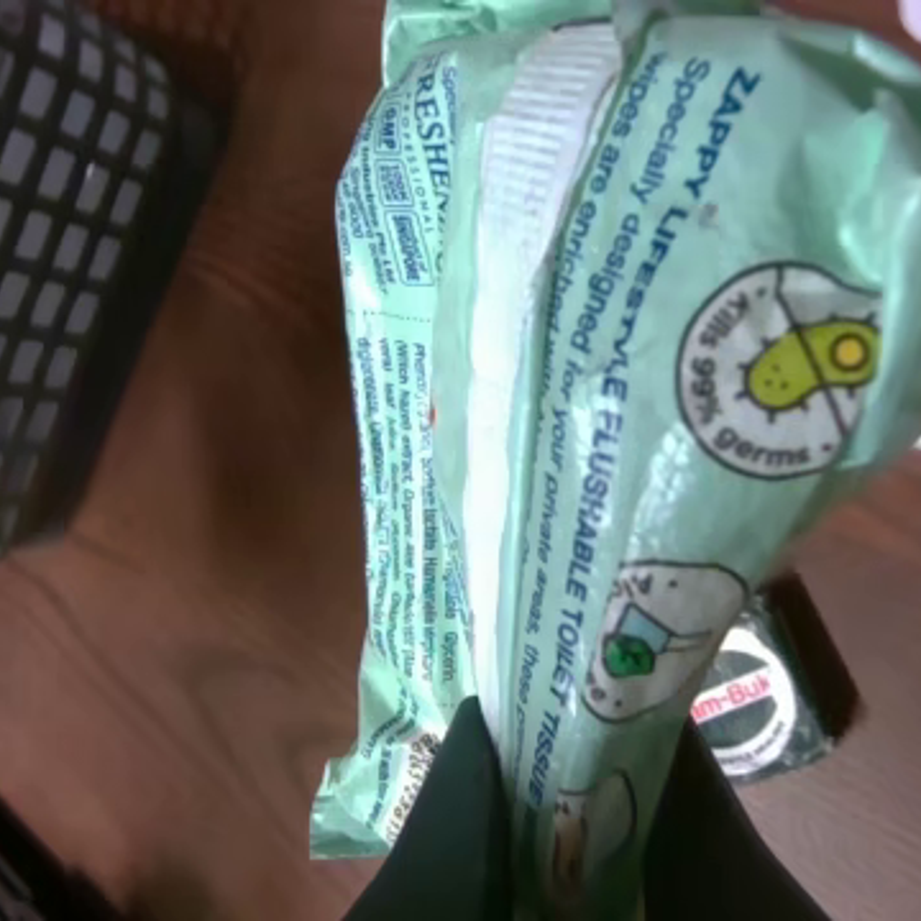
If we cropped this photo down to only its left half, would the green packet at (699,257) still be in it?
no
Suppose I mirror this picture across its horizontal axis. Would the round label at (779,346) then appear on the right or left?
right
